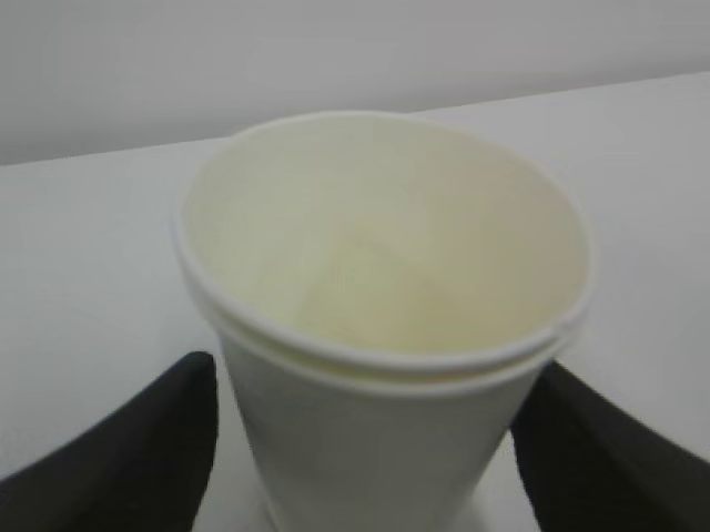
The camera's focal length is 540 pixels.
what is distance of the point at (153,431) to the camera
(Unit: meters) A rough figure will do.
About 0.08 meters.
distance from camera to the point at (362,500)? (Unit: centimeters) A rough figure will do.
About 10 centimeters.
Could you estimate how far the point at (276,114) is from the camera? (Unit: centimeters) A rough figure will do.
About 34 centimeters.
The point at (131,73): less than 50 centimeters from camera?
Yes.
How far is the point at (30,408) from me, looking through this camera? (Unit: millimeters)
About 161 millimeters.
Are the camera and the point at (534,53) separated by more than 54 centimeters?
No.
